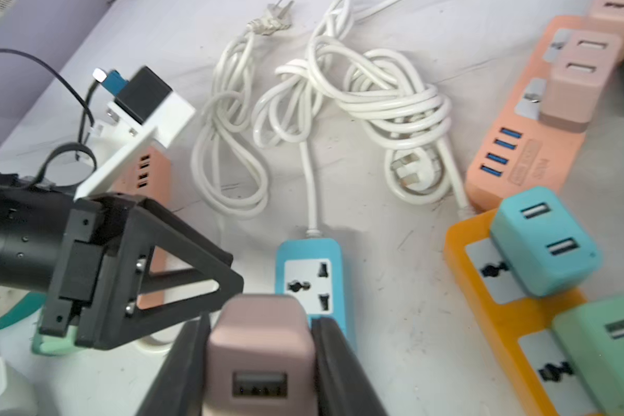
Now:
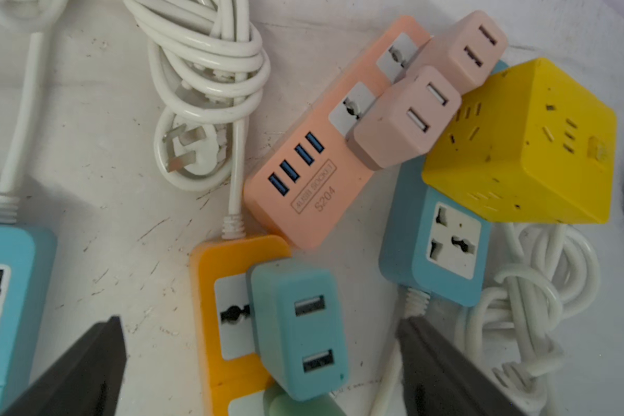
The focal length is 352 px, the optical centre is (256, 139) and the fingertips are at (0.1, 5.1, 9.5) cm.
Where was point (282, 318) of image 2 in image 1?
[515, 229]
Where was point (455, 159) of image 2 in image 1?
out of view
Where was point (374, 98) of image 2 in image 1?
[547, 80]
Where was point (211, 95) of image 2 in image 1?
[412, 131]
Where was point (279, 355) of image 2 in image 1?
[527, 259]
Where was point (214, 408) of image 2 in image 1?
[505, 344]
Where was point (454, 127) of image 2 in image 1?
out of view
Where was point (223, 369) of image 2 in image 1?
[500, 311]
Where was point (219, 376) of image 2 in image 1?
[498, 317]
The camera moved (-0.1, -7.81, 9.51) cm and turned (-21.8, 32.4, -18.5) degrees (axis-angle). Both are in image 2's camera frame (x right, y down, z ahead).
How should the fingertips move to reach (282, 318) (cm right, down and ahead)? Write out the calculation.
In image 1: (515, 229)
Lens distortion: small
Without the rotation = (515, 229) rotated by (21.8, -32.4, 18.5) degrees = (265, 120)
Parallax in y = 120 - 318 = -198 px
Pixels from centre = 120 - 139 = -19 px
Depth = (focal length × move down - pixels from centre × move ahead) / parallax = (352 × (-7.81) - (-19) × 9.51) / (-198) = (-2749.12 - (-180.69)) / (-198) = -2568.43 / (-198) = 13.0 cm
Right of the camera ≈ 0.9 cm
Down from the camera ≈ 6.2 cm
Offset = (right, down, depth) - fingertips = (0.9, 6.2, 13.0) - (0.1, 5.1, 9.5) = (0.8, 1.1, 3.5) cm
Would the fingertips close on that exact spot? no
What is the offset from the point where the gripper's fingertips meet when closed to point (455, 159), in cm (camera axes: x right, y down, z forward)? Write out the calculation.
In image 1: out of view, so can't triangulate
Estimated depth ≈ 19.0 cm
Right of the camera = (x - centre x) × depth / focal length = (455 - 256) × 19.0 / 352 = 10.7 cm
Down from the camera = (y - centre y) × depth / focal length = (159 - 139) × 19.0 / 352 = 1.1 cm
Offset = (right, down, depth) - fingertips = (10.7, 1.1, 19.0) - (0.1, 5.1, 9.5) = (10.6, -4.0, 9.5) cm
Would the fingertips close on that exact spot? no
